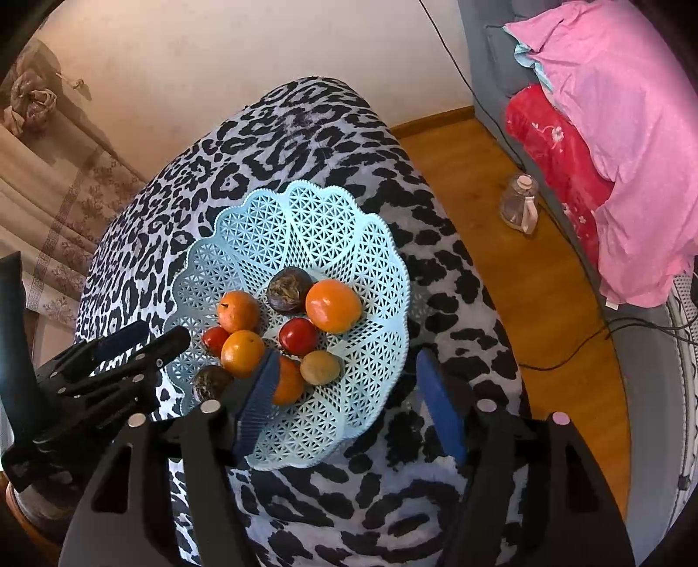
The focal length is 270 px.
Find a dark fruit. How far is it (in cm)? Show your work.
Pixel: (287, 290)
Opposite edges: (280, 313), (296, 267)
Size in the image = √((296 − 280)² + (313 − 267)²) = 49 px
Real size ≈ 4.0 cm
Distance = focal length × real size / size in the image = 270 × 4.0 / 49 = 22.0 cm
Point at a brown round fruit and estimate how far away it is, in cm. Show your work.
Pixel: (321, 367)
Opposite edges: (301, 375), (339, 359)
Size in the image = √((339 − 301)² + (375 − 359)²) = 41 px
Real size ≈ 3.0 cm
Distance = focal length × real size / size in the image = 270 × 3.0 / 41 = 19.8 cm
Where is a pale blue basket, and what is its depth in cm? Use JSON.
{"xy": [309, 227], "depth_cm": 22.5}
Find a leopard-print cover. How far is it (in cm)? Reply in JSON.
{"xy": [381, 503], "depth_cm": 14.6}
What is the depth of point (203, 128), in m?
0.946
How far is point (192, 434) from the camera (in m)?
0.060
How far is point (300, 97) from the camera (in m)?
0.347
